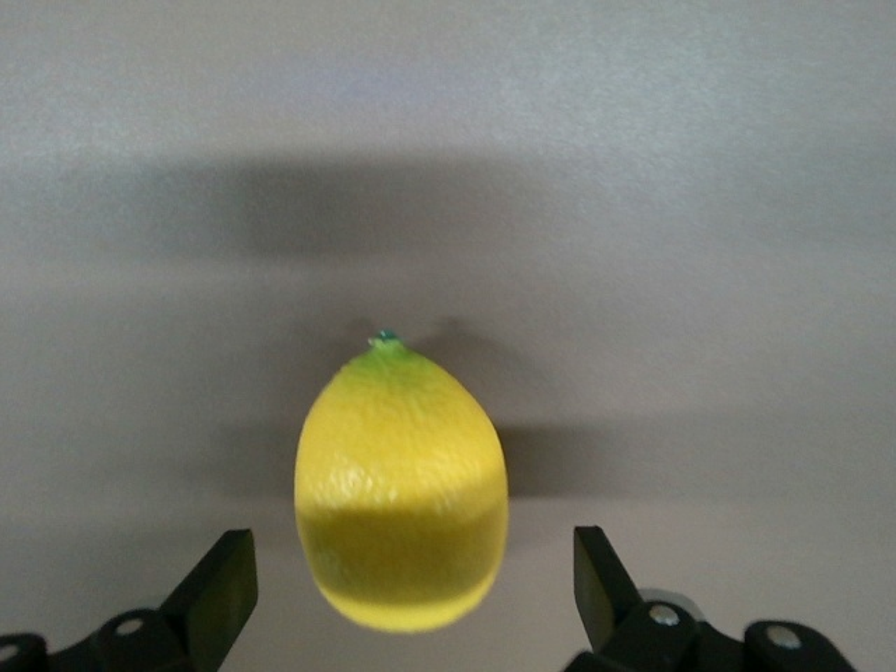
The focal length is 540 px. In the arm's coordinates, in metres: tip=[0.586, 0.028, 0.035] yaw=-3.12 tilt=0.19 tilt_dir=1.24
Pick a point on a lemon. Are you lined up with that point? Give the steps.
Lemon: at (402, 490)
Spot straight below the gripper: (415, 535)
Gap right in the picture: about -0.001 m
Gap up in the picture: about 0.024 m
Picture right, in the arm's axes = (cos(yaw), sin(yaw)) = (cos(-3.12), sin(-3.12)) = (-1.000, -0.022)
Picture up, in the arm's axes = (-sin(yaw), cos(yaw)) = (0.022, -1.000)
Move = gap right * picture right + gap up * picture up = -0.001 * (-1.000, -0.022) + 0.024 * (0.022, -1.000) = (0.002, -0.024) m
New position = tip + move = (0.586, 0.028) + (0.002, -0.024) = (0.588, 0.004) m
Distance to move = sqrt(0.002^2 + (-0.024)^2) = 0.024 m
Lined up (within 0.02 m)? 0.024 >= 0.02, so no
